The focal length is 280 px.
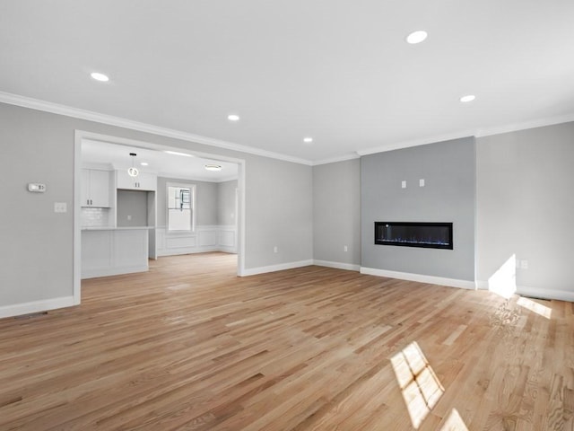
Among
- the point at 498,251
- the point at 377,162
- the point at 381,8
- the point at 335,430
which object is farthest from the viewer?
the point at 377,162

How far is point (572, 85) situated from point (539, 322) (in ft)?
8.54

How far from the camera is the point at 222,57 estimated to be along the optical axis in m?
2.49

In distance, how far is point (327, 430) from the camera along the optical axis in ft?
4.92

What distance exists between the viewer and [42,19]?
2014 millimetres

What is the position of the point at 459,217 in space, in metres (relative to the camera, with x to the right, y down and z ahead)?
(2.89, 0.04, 4.69)

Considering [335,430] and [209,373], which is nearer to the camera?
[335,430]

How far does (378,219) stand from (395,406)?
4.32 metres

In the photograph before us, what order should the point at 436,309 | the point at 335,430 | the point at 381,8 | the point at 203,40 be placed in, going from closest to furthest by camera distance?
1. the point at 335,430
2. the point at 381,8
3. the point at 203,40
4. the point at 436,309

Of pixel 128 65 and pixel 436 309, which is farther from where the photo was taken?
pixel 436 309

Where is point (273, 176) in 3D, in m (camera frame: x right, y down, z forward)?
(-0.29, -0.87, 6.25)

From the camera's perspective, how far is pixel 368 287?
4.64 metres

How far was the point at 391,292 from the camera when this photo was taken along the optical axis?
14.3ft

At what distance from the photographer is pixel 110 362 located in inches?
88.0

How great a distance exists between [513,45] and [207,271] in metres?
5.95

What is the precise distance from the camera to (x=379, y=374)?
6.73 feet

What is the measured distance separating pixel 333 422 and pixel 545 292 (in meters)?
4.26

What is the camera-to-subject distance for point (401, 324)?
3.03 m

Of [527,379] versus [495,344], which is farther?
[495,344]

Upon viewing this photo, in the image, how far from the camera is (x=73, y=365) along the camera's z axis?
2.18 meters

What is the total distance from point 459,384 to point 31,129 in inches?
200

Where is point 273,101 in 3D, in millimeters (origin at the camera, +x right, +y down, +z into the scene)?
(-169, -1392, 3418)

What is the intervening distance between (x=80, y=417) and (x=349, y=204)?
18.3 feet
